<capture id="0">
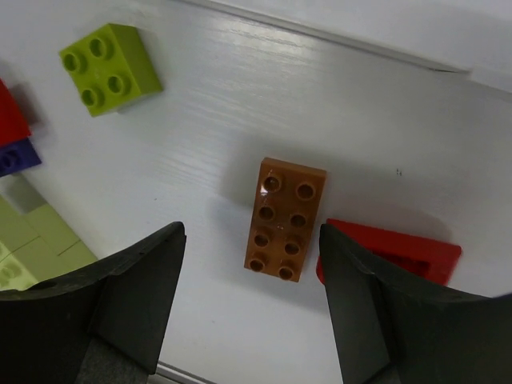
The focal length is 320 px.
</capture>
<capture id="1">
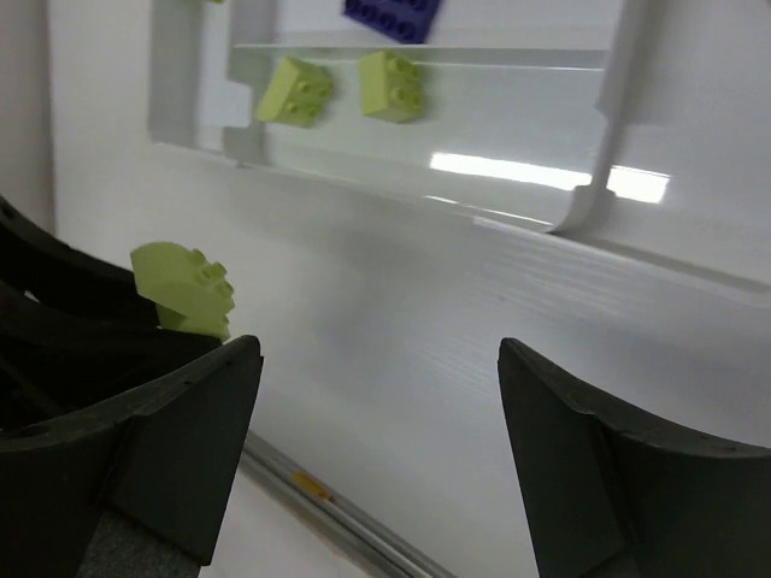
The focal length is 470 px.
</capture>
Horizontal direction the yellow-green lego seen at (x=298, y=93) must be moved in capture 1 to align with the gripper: right.
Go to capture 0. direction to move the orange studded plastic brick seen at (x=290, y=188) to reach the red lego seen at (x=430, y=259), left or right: right
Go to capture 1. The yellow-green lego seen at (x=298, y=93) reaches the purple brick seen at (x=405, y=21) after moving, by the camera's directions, 0.069 meters to the right, 0.024 meters up and 0.041 meters back.
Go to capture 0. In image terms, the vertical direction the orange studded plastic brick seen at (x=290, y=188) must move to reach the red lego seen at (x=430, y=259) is down.
